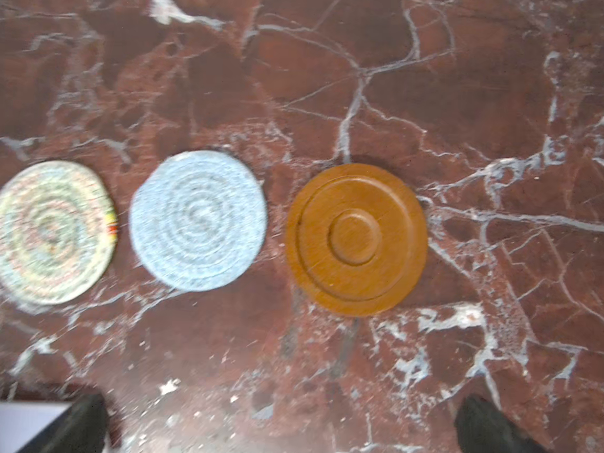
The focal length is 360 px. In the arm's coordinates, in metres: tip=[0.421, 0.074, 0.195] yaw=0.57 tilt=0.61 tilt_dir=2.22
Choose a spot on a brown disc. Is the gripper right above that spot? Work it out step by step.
Brown disc: at (354, 221)
Going straight down, the gripper lands at: (286, 310)
Gap right in the image ≈ 0.054 m
Gap up in the image ≈ 0.064 m
Image right, in the arm's axes = (cos(yaw), sin(yaw)) = (cos(0.57), sin(0.57)) = (0.842, 0.540)
Image up, in the arm's axes = (-sin(yaw), cos(yaw)) = (-0.540, 0.842)
Move = gap right × image right + gap up × image up = 0.054 × (0.842, 0.540) + 0.064 × (-0.540, 0.842) = (0.011, 0.083) m
Target = tip + move = (0.421, 0.074) + (0.011, 0.083) = (0.432, 0.157) m
Length of the move = √(0.011² + 0.083²) = 0.084 m
Lined up (within 0.02 m)? 0.084 ≥ 0.02, so no
